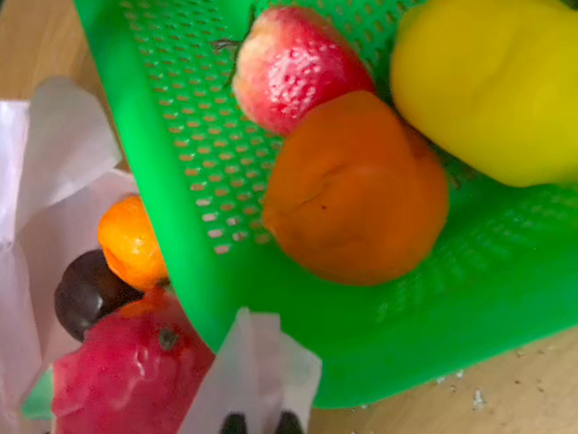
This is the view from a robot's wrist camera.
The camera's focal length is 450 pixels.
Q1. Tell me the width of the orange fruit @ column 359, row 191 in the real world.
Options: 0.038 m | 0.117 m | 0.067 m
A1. 0.067 m

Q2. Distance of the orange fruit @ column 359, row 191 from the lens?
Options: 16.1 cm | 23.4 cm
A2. 16.1 cm

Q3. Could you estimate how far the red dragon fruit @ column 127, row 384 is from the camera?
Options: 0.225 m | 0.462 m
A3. 0.225 m

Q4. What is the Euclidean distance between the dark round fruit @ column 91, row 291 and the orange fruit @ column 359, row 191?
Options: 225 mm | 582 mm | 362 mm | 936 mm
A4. 225 mm

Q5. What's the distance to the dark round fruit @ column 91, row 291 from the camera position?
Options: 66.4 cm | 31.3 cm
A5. 31.3 cm

